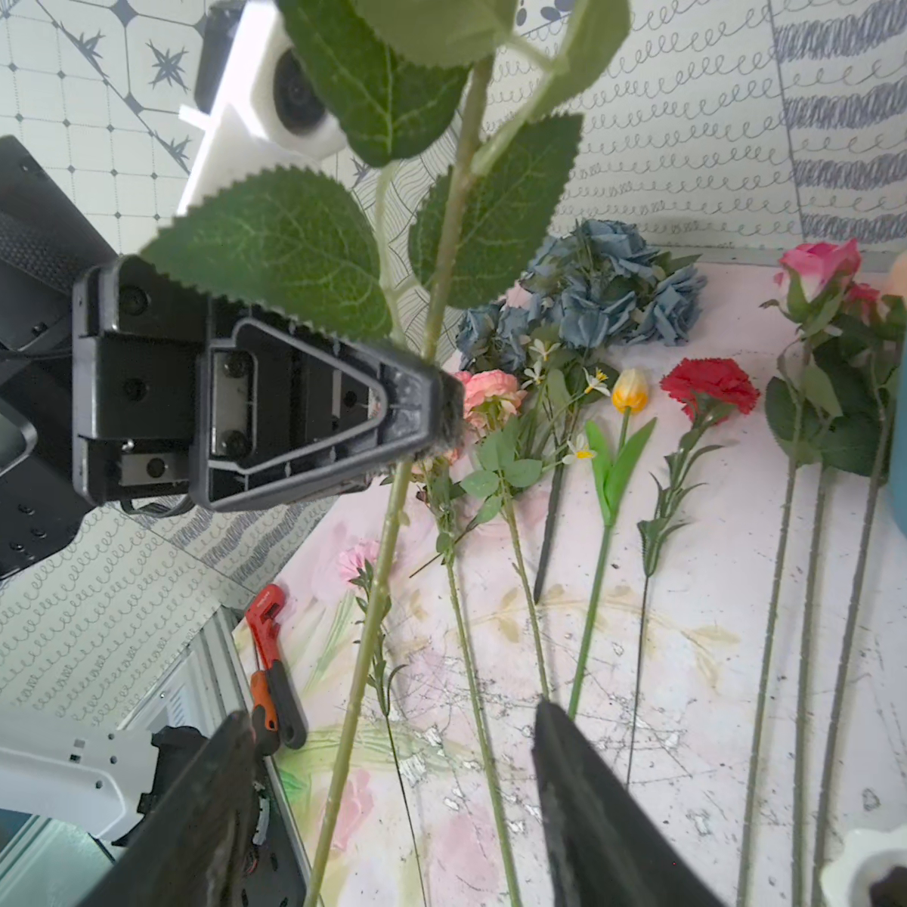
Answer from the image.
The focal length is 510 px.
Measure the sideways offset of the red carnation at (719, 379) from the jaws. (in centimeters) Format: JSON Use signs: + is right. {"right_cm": 27.1}
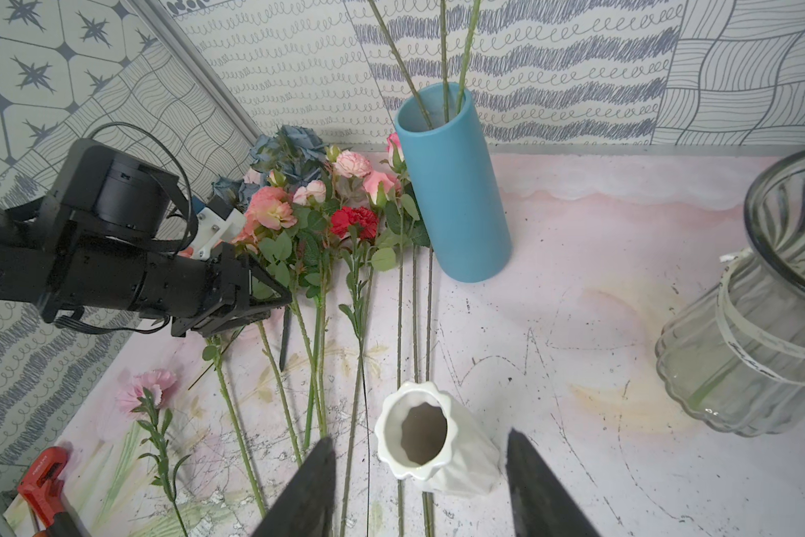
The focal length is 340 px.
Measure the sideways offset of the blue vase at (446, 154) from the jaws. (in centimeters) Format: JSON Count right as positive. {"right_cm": 2.3}
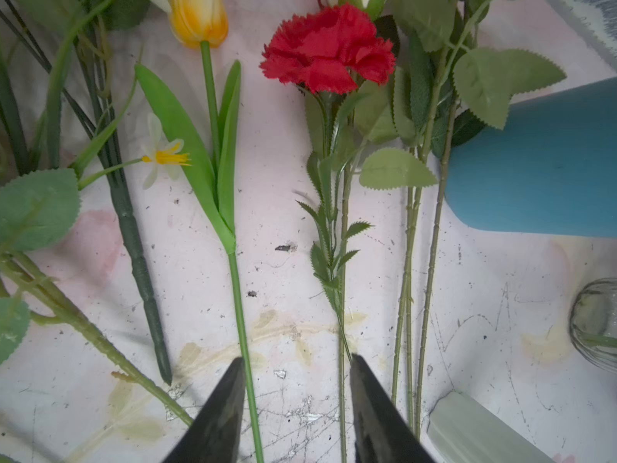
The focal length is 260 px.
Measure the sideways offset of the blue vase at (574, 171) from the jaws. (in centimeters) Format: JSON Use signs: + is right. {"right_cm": 15.8}
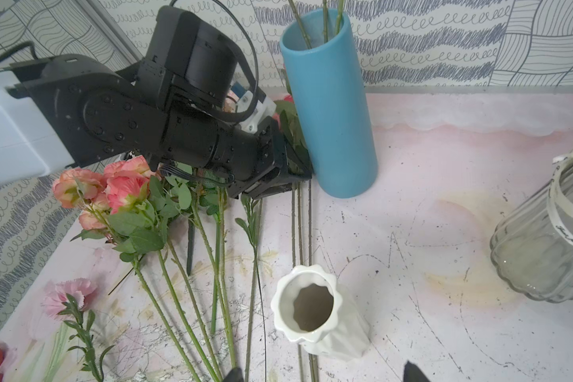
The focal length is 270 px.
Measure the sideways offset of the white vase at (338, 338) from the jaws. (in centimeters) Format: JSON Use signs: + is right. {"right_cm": 1.2}
